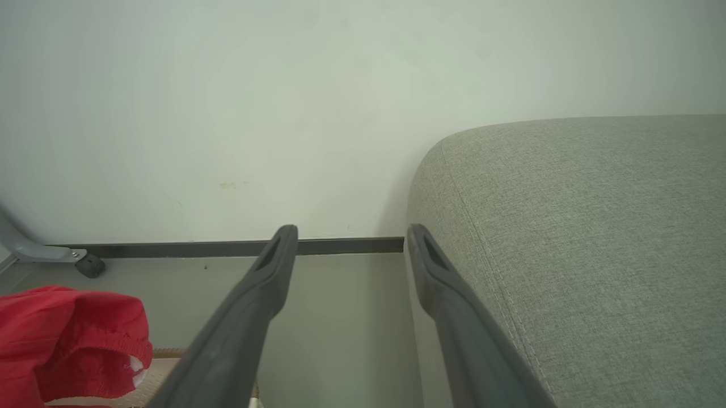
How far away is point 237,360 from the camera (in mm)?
64

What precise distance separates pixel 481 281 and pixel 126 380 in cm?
33.8

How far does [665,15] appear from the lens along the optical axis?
33.0 centimetres

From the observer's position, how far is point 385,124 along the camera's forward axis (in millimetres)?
462

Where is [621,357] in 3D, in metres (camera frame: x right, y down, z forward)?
(0.134, 0.070, 0.139)

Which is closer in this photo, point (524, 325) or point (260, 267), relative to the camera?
point (260, 267)

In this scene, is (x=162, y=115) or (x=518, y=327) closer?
(x=518, y=327)

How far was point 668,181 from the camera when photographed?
0.218 meters

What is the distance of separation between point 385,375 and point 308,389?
0.425 feet

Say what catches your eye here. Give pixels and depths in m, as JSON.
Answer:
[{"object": "white wall", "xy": [283, 85], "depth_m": 0.430}]

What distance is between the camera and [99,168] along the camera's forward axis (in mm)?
543

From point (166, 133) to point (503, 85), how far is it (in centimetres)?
57.2

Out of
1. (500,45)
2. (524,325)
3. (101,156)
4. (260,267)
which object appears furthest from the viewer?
(101,156)

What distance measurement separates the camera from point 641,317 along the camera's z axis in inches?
5.83

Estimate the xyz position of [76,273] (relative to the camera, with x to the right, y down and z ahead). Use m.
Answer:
(-0.744, 0.128, 0.677)

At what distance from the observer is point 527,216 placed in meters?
0.226

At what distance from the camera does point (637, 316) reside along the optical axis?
14.9cm

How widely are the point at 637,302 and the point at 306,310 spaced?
509mm
